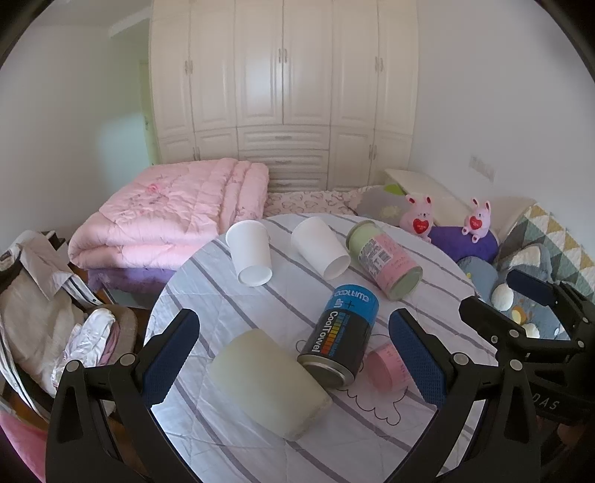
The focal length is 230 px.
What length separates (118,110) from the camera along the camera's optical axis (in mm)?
1762

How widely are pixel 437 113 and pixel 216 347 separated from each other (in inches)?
76.97

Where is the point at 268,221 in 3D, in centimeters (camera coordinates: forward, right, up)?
(49.4, -5.1, 5.1)

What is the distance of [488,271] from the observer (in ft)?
1.93

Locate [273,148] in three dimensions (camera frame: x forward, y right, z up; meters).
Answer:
(1.828, -0.156, 0.819)

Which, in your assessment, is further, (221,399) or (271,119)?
(271,119)

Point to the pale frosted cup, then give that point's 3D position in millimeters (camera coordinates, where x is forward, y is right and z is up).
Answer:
[270,383], at (166, -18, -116)

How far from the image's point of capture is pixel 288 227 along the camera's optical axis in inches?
18.67

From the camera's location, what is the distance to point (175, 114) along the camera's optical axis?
158.5 cm

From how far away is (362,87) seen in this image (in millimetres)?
1502

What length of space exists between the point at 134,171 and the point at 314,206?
2388 millimetres

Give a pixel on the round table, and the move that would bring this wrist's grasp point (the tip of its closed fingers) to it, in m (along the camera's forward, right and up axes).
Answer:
(208, 282), offset (0.215, -0.133, -0.026)

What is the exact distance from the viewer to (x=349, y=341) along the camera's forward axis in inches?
8.07

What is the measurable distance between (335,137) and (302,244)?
172.2cm

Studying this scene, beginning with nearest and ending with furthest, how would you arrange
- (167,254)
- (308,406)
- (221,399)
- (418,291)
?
(308,406), (221,399), (418,291), (167,254)

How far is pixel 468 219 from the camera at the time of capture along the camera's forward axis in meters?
0.70

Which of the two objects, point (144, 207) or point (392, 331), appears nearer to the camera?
point (392, 331)

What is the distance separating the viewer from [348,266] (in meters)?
0.36

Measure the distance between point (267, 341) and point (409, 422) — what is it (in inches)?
7.33

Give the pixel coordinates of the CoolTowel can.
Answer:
(340, 334)
